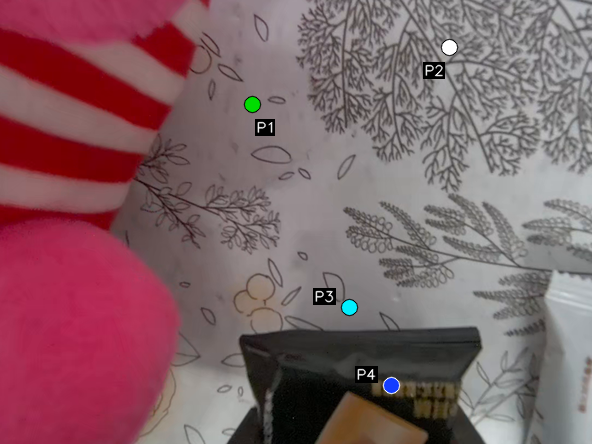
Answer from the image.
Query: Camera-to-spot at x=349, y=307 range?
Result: Somewhere near 0.103 m.
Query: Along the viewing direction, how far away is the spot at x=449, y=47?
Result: The camera is 0.089 m from the spot at x=449, y=47.
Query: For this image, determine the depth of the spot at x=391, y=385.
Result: That's 0.071 m.
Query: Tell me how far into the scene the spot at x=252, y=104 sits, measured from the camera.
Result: Roughly 0.102 m.
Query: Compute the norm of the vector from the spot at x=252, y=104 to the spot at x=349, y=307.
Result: About 0.059 m.
